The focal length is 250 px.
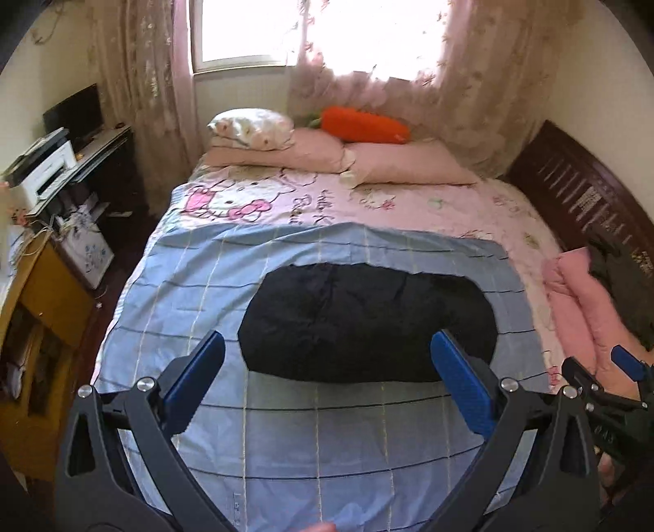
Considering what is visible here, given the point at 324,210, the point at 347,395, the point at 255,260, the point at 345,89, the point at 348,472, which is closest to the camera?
the point at 348,472

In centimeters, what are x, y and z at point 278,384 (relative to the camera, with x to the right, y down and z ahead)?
(-10.8, 27.0, 49.7)

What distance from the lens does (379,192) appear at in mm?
1018

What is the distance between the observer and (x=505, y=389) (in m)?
0.060

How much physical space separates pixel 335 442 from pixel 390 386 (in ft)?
0.597

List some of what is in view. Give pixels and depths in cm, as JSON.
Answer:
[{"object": "blue checked sheet", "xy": [327, 442], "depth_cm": 42.7}]

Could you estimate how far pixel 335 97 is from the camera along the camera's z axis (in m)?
1.124

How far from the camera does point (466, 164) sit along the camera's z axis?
1.340 m

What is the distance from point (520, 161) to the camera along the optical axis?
4.166 ft

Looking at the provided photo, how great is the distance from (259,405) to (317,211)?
659 millimetres

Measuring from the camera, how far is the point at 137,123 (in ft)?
3.341

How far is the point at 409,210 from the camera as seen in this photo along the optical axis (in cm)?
95.9

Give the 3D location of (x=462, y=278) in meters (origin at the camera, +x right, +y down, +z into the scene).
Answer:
(0.347, 0.046, 0.577)

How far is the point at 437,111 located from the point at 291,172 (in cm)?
91.4

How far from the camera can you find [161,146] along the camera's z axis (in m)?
1.160

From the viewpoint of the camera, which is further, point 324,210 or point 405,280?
point 324,210

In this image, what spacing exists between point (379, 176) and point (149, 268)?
0.954 meters

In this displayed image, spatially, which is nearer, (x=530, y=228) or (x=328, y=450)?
(x=328, y=450)
